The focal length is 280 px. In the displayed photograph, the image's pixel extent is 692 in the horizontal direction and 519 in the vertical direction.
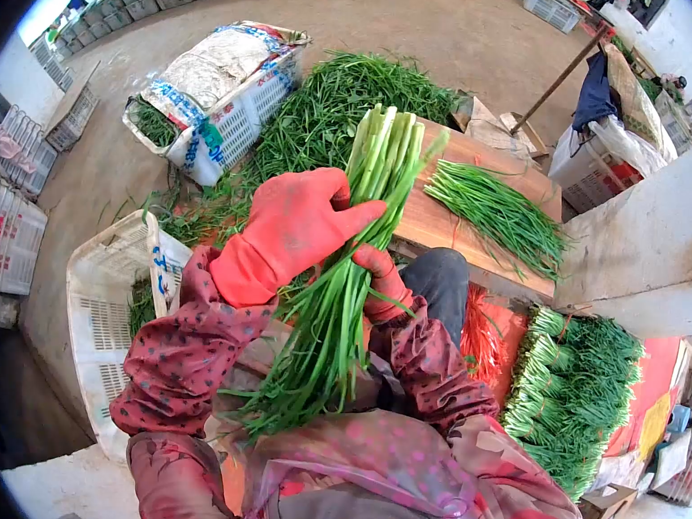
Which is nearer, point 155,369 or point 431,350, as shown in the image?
point 155,369

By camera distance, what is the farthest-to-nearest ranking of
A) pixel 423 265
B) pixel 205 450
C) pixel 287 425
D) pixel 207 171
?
pixel 207 171
pixel 423 265
pixel 287 425
pixel 205 450

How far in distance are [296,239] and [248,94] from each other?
2.669ft

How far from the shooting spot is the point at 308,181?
210mm

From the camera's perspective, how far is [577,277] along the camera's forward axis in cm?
75.0

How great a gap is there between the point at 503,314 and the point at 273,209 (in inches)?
37.17

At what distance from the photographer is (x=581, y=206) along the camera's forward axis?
881 millimetres

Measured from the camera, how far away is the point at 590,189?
2.553 ft

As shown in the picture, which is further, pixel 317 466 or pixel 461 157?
pixel 461 157

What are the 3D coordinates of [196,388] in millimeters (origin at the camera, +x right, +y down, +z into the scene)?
(-144, 121, 213)

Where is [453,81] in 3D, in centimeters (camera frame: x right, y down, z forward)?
(52.7, -91.1, 110.6)

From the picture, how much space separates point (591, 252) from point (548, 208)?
304 millimetres

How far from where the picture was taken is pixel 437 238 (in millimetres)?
632

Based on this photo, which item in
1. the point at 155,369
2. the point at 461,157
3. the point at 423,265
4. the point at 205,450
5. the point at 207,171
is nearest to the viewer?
the point at 155,369

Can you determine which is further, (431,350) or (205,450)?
(431,350)

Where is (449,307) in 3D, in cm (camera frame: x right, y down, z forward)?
(17.6, 8.2, 44.0)

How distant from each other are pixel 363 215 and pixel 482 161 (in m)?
0.623

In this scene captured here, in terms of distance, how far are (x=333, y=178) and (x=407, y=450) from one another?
0.908 feet

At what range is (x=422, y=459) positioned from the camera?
21.6 centimetres

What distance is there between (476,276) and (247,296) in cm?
87.6

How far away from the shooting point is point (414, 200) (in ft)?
2.091

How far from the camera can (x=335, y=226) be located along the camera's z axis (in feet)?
0.736

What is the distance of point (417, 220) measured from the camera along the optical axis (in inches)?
24.96
